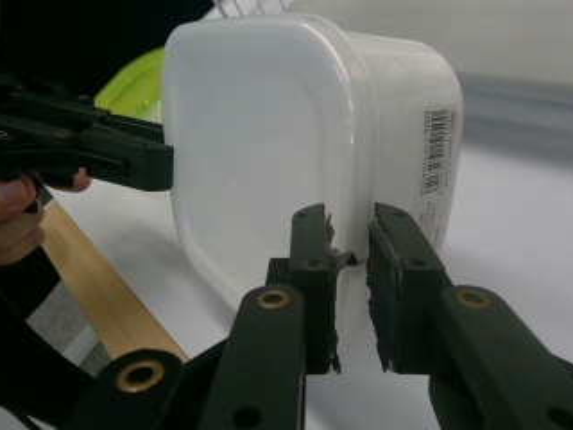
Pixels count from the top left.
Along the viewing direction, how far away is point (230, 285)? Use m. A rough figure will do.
Somewhere near 0.20 m.
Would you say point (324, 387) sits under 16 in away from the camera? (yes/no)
Yes.
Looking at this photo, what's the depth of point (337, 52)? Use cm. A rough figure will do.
Maybe 10 cm.
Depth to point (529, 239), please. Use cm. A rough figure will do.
That's 18 cm.
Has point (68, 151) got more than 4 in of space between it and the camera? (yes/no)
Yes.
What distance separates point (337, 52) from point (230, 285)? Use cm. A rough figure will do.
It comes to 13 cm.
